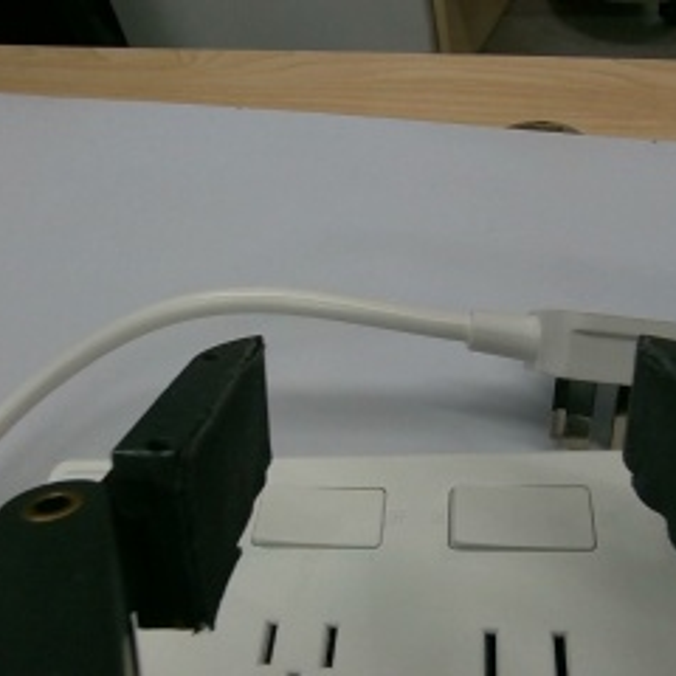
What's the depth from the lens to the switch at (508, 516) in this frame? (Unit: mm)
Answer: The camera is 129mm from the switch at (508, 516).
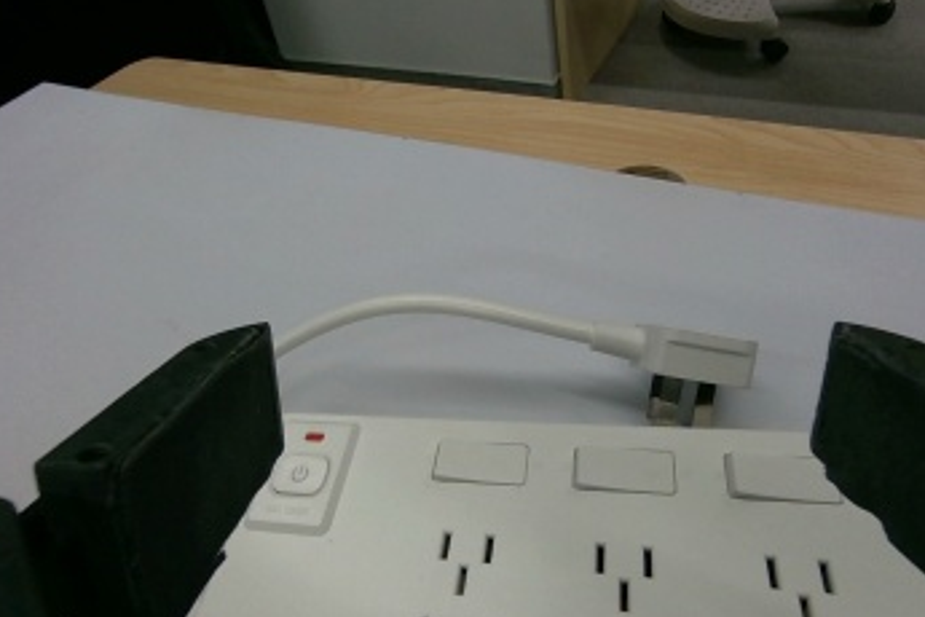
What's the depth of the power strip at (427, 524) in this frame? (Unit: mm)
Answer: The camera is 173mm from the power strip at (427, 524).
